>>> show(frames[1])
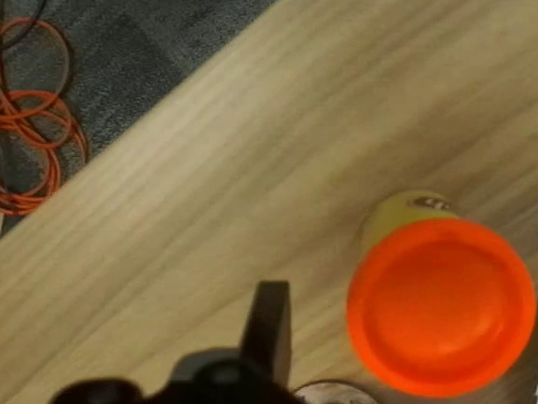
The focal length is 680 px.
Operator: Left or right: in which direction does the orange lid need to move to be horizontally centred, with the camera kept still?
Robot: left
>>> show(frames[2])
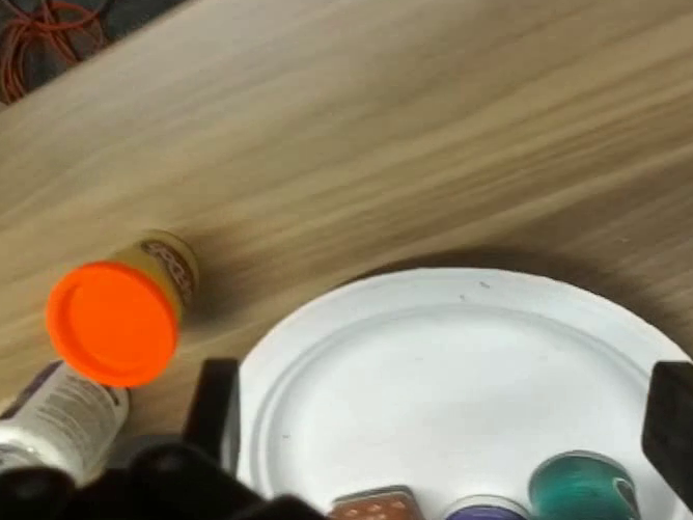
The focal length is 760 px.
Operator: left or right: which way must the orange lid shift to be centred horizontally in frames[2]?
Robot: right
